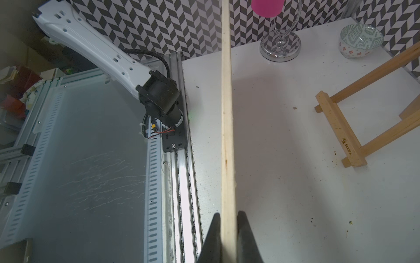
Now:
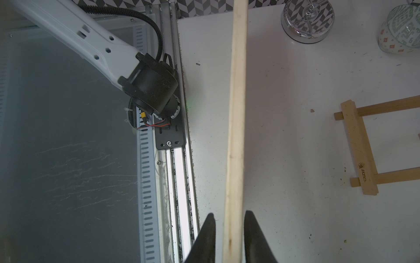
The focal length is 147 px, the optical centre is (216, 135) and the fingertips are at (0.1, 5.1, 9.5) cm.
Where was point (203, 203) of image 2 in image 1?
[203, 195]
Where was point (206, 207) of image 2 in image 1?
[206, 199]
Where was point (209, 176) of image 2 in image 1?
[209, 171]
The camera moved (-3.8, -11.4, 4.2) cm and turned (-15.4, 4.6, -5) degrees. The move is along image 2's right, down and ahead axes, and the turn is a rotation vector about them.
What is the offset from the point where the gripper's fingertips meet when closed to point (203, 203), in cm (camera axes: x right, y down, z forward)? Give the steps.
Match in image 1: (203, 195)
Lens distortion: small
Without the rotation = (203, 195) rotated by (15.4, -4.6, 5) degrees = (189, 151)
Shift in y = 151 - 203 = -52 px
Pixels from centre = 151 - 135 = 16 px
Depth = (focal length * move down - pixels from centre * move ahead) / shift = (147 * (-11.4) - 16 * 4.2) / (-52) = (-1675.8 - 67.2) / (-52) = -1743 / (-52) = 33.5 cm
Right of the camera ≈ -3.1 cm
Down from the camera ≈ 14.4 cm
Offset = (right, down, depth) - fingertips = (-3.1, 14.4, 33.5) - (0.1, 5.1, 9.5) = (-3.2, 9.3, 24.0) cm
Would closing now pinch that exact spot? no
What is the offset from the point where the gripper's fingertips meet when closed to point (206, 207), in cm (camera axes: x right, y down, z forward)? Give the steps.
Match in image 1: (206, 199)
Lens distortion: small
Without the rotation = (206, 199) rotated by (15.4, -4.6, 5) degrees = (192, 155)
Shift in y = 155 - 207 = -52 px
Pixels from centre = 155 - 135 = 20 px
Depth = (focal length * move down - pixels from centre * move ahead) / shift = (147 * (-11.4) - 20 * 4.2) / (-52) = (-1675.8 - 84) / (-52) = -1759.8 / (-52) = 33.8 cm
Right of the camera ≈ -2.3 cm
Down from the camera ≈ 15.5 cm
Offset = (right, down, depth) - fingertips = (-2.3, 15.5, 33.8) - (0.1, 5.1, 9.5) = (-2.4, 10.4, 24.3) cm
Would closing now pinch that exact spot? no
